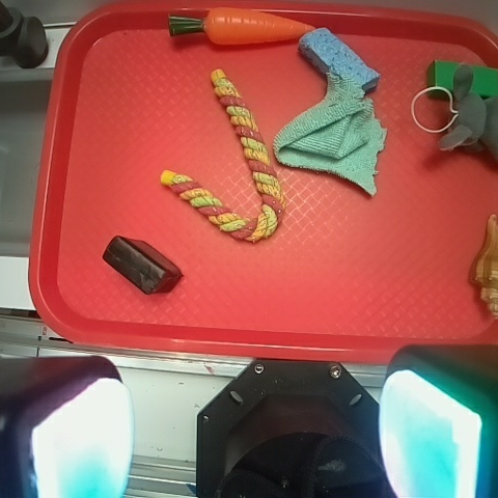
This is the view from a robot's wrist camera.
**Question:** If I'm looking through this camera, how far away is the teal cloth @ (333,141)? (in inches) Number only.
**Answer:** 12.2

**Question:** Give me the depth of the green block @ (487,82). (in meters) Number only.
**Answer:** 0.302

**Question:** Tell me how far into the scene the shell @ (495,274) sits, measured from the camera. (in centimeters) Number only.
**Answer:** 27.9

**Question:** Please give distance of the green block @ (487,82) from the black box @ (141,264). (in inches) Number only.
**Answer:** 14.1

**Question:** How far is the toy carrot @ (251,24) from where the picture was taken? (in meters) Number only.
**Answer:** 0.316

